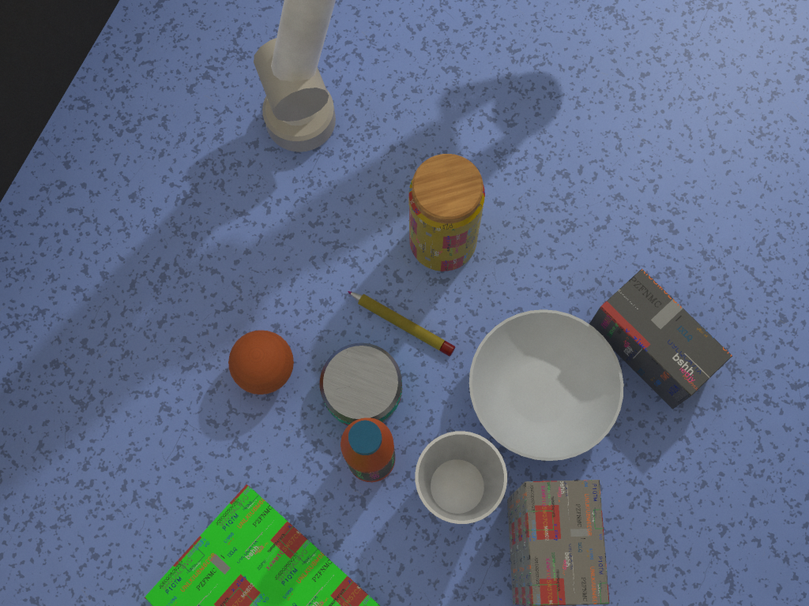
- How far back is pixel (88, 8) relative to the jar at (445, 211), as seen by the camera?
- 189 mm
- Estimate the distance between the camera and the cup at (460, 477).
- 1000 mm
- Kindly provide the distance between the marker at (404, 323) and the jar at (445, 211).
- 163 mm
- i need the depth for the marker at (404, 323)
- 1039 mm
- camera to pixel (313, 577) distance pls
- 963 mm
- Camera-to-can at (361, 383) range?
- 998 mm
